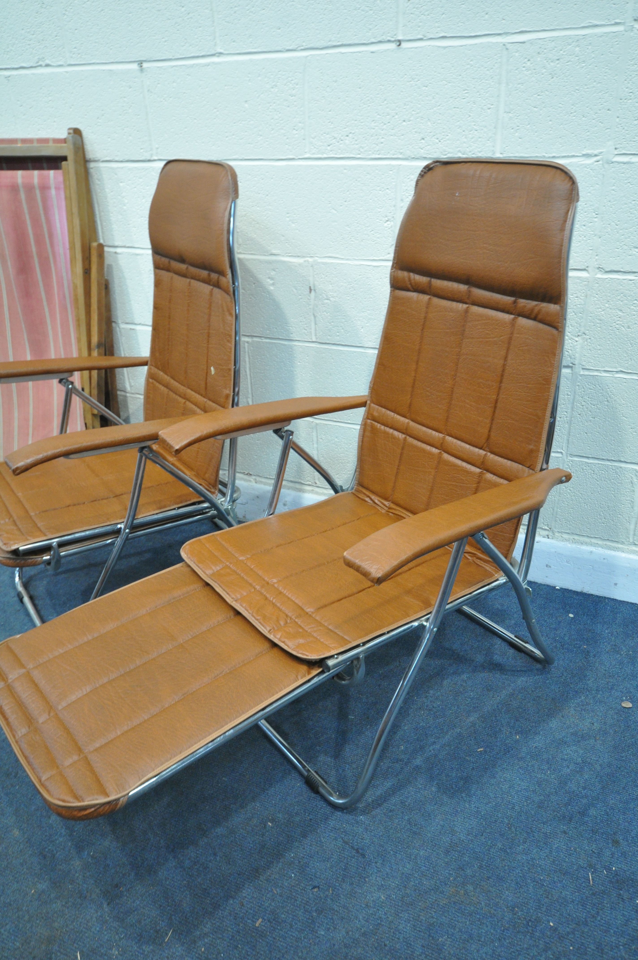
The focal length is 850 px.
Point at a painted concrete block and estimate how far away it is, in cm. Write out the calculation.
Location: (404, 101)
Endpoints: (307, 108), (496, 95)
Span in the image = √((496 − 307)² + (108 − 95)²) = 189 px
Actual span ≈ 41.4 cm
Distance = focal length × actual span ÷ span in the image = 850 × 41.4 ÷ 189 = 186.2 cm
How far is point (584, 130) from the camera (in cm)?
173.2
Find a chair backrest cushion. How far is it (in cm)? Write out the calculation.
Location: (469, 335)
Endpoints: (429, 508), (509, 162)
Span in the image = √((509 − 429)² + (508 − 162)²) = 355 px
Actual span ≈ 68.3 cm
Distance = focal length × actual span ÷ span in the image = 850 × 68.3 ÷ 355 = 163.5 cm
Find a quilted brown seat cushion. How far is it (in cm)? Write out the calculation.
Location: (320, 580)
Endpoints: (190, 565), (496, 577)
Span in the image = √((496 − 190)² + (577 − 565)²) = 306 px
Actual span ≈ 57.7 cm
Distance = focal length × actual span ÷ span in the image = 850 × 57.7 ÷ 306 = 160.3 cm
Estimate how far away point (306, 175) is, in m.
2.037
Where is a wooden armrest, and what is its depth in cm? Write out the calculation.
Location: (449, 524)
Endpoints: (347, 564), (570, 474)
Span in the image = √((570 − 347)² + (564 − 474)²) = 240 px
Actual span ≈ 36.9 cm
Distance = focal length × actual span ÷ span in the image = 850 × 36.9 ÷ 240 = 130.7 cm
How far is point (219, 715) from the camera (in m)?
1.330
